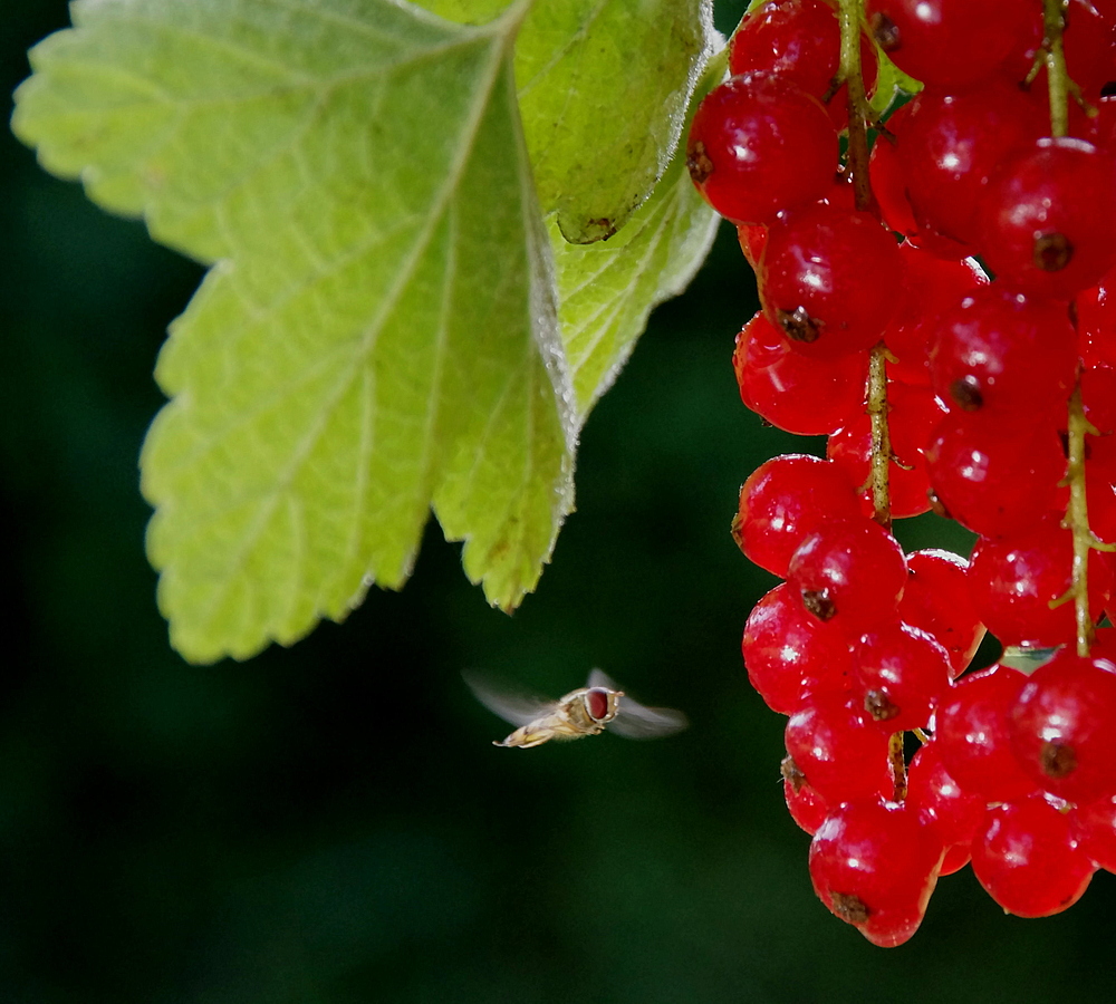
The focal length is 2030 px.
(1) How long does the red currant berry seen at [960, 152] measure from end to end?
Solution: Around 0.010 meters.
(2) Find the distance between the ripe red berry seen at [760, 147] and the camera.
Solution: Around 0.130 meters.
(3) What depth would a depth sensor at the camera report for the green stem branch seen at [1079, 520]?
Solution: Around 0.125 meters.
(4) Depth to the red currant berry seen at [960, 152], please.
Solution: Around 0.126 meters.
